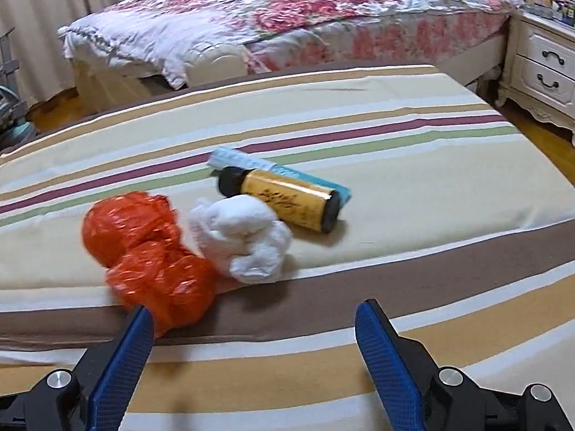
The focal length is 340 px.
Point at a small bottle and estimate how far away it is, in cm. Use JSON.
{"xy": [312, 206], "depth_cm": 16.6}
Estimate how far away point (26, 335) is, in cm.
15.5
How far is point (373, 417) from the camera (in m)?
0.11
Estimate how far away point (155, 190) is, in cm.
22.7
